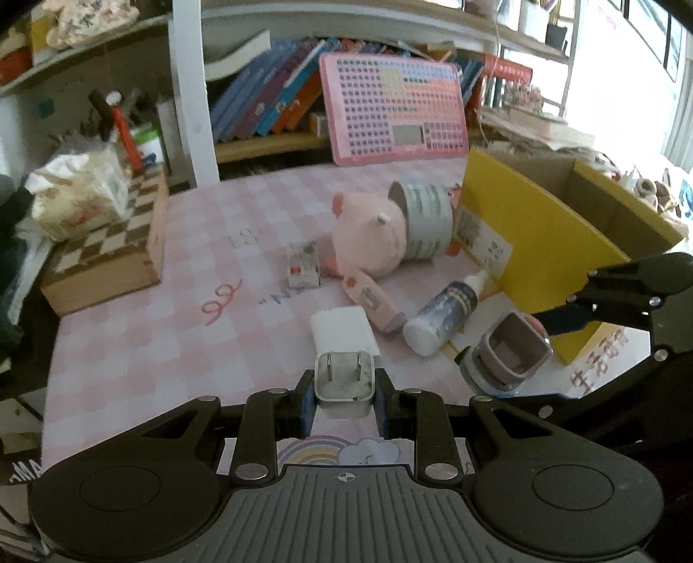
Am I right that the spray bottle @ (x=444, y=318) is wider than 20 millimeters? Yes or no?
yes
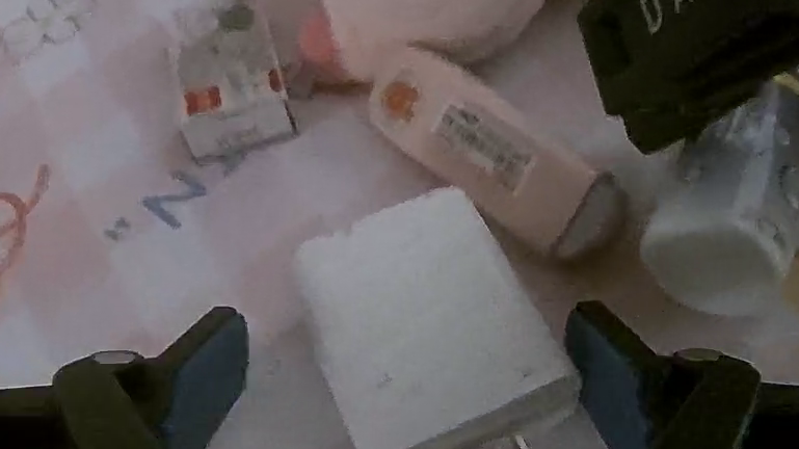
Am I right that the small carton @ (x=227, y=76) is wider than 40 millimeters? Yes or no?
no
